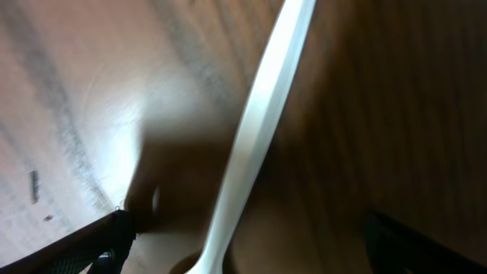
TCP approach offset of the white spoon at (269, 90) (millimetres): 9
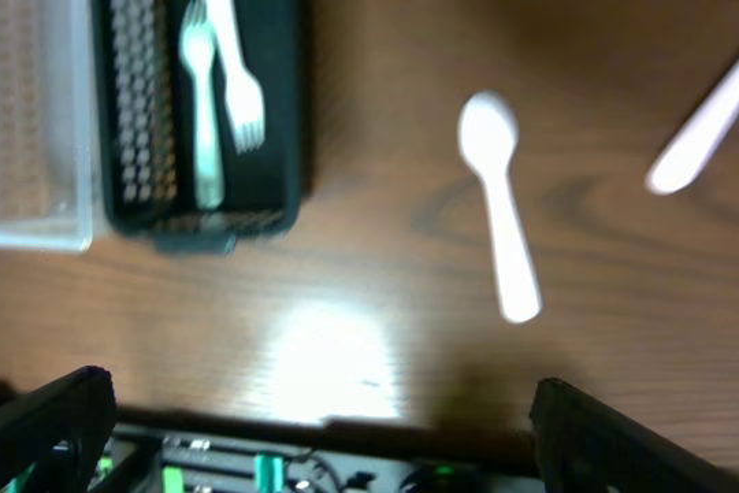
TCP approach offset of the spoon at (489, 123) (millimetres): 240
